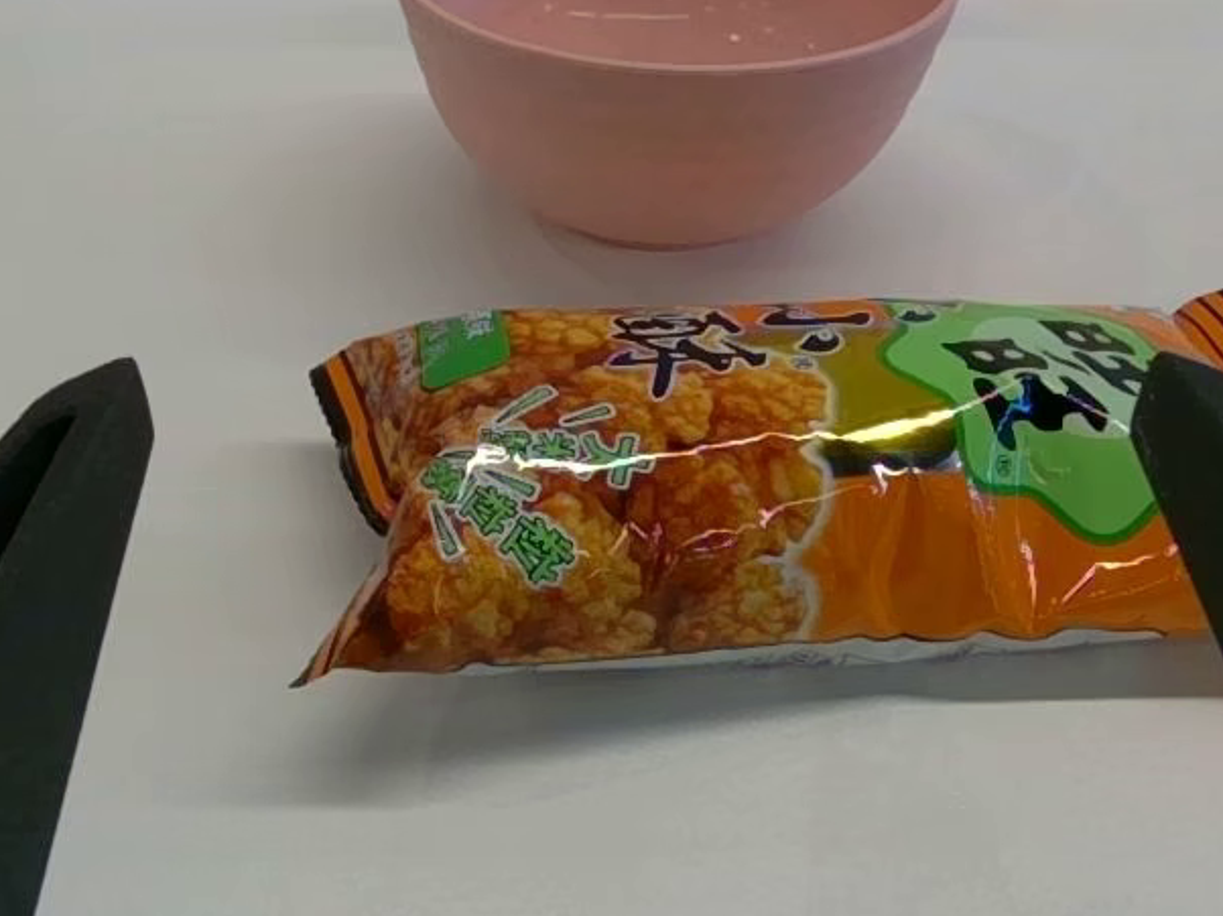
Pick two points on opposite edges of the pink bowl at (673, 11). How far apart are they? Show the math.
Real size ≈ 12.5 cm
Edges: (417, 52), (931, 52)
Size in the image = 931 − 417 = 514 px
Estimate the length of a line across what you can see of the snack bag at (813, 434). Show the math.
Real size ≈ 7.1 cm
Edges: (808, 304), (822, 659)
Size in the image = √((822 − 808)² + (659 − 304)²) = 355 px
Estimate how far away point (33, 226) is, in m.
0.380
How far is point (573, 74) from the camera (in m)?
0.295
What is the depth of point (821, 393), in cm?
24.4
